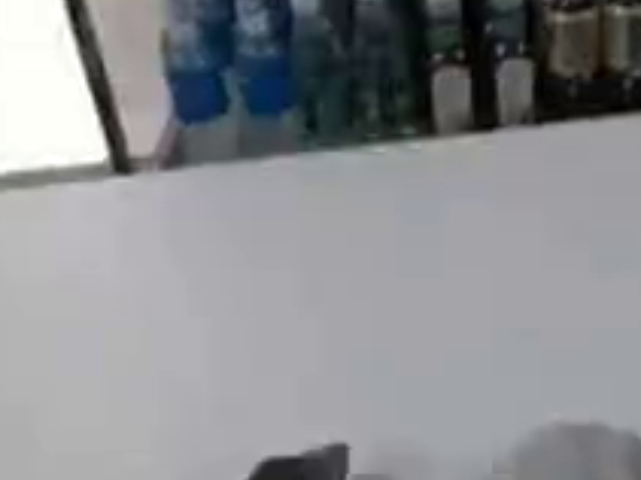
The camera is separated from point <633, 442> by nine inches.
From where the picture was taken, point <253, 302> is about twelve inches away.
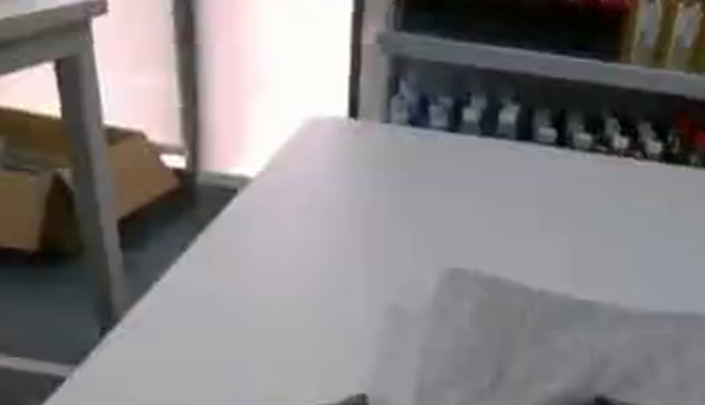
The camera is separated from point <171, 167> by eighty-nine inches.
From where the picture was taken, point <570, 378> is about nine inches away.
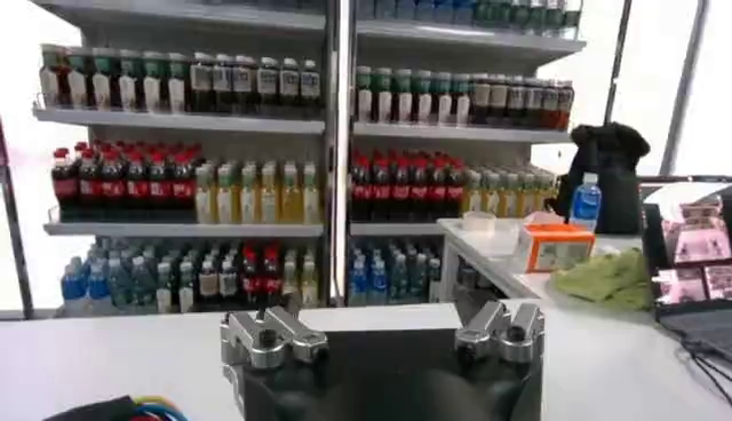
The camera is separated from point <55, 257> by seventy-four inches.
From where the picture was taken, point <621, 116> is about eighty-five inches away.
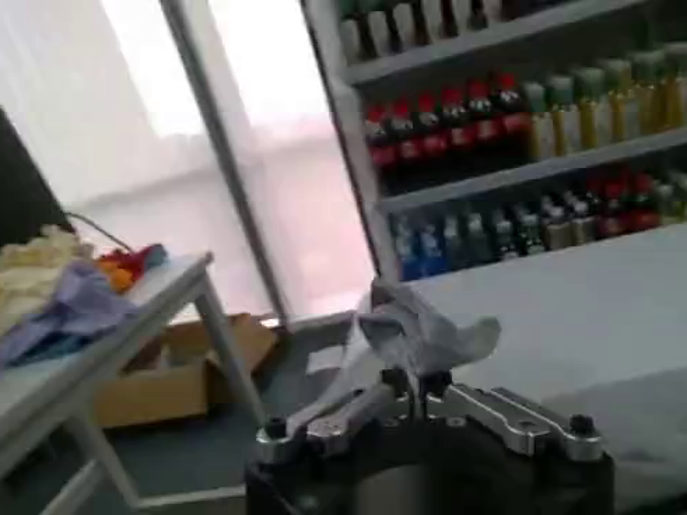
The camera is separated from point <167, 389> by seventy-four inches.
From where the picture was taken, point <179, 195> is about eighty-five inches away.
